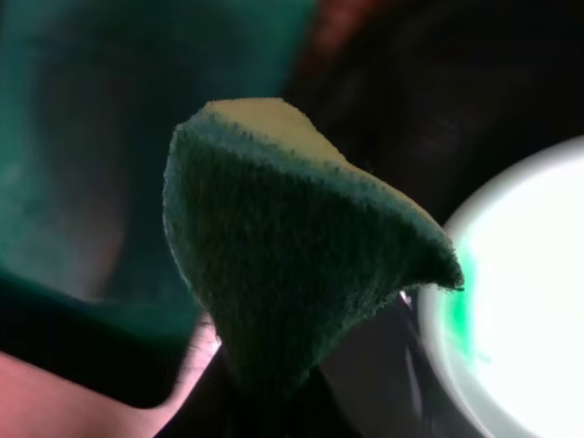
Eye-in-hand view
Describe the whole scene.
A sponge with a dark green scouring side and a yellowish tan side is in the middle of the view, close to the camera. A bright white rounded object is on the right, and a blurry teal object is on the left. The background is mostly dark, with a pinkish surface showing at the bottom left.

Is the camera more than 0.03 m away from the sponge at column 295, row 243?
yes

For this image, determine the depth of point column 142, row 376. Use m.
0.256

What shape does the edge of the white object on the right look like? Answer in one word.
Round

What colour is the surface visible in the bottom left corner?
Pinkish

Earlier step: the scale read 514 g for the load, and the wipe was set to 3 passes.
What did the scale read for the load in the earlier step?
514 g

